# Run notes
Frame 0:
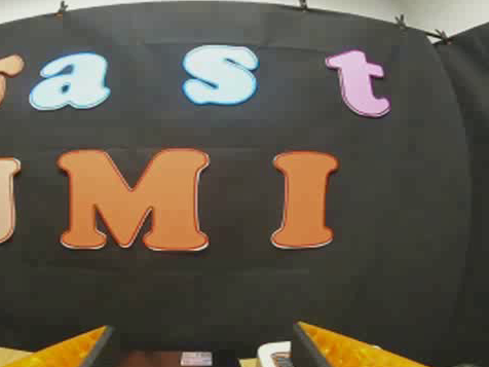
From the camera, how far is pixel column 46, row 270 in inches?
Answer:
27.4 inches
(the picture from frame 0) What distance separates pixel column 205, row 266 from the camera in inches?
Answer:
29.4 inches
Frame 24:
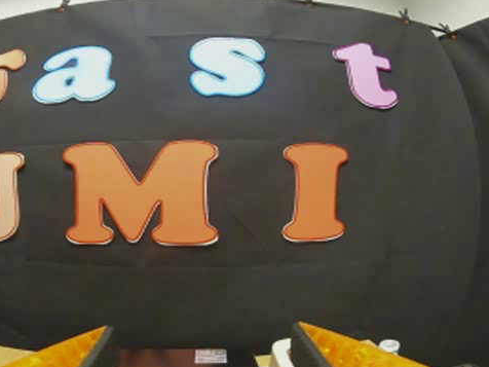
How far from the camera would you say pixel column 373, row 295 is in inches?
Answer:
30.7 inches
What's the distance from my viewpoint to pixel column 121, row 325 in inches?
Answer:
27.6 inches
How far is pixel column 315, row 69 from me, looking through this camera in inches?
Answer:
32.1 inches
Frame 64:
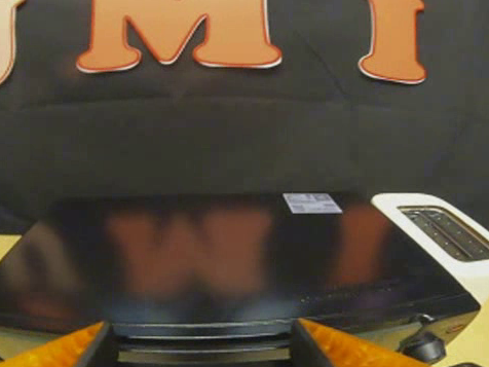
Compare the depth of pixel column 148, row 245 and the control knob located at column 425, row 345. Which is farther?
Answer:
pixel column 148, row 245
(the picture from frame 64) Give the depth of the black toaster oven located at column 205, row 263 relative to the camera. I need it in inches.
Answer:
9.6 inches
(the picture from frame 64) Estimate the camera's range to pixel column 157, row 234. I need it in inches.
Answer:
11.3 inches
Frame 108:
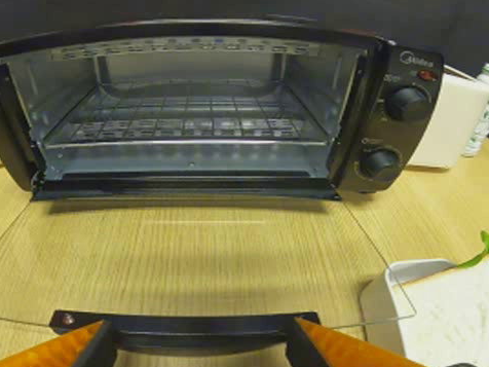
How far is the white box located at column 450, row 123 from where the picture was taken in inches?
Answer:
14.0 inches
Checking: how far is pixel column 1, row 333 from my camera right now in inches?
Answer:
7.4 inches
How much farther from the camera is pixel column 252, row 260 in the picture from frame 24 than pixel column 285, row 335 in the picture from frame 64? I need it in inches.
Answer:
22.6 inches
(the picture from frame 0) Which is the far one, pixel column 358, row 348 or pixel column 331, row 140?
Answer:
pixel column 331, row 140
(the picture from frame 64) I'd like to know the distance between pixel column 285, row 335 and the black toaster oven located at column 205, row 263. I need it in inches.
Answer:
3.6 inches
